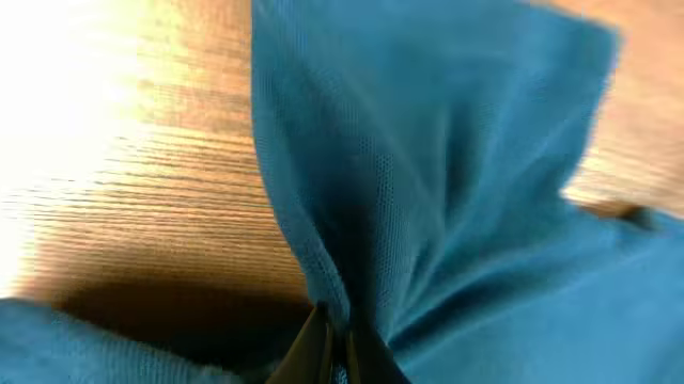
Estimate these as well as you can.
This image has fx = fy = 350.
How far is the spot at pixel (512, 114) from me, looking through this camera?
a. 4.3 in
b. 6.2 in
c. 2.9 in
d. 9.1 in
b
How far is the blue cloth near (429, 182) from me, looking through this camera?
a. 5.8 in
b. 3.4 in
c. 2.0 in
a
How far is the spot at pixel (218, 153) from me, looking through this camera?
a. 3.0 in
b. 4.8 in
b
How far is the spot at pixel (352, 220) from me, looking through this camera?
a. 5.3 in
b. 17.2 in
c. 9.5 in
a
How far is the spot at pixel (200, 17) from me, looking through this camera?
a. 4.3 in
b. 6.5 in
a
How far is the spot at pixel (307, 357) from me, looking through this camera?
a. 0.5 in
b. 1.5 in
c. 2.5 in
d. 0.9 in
c
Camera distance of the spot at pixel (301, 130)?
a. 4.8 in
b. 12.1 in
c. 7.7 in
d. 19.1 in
a
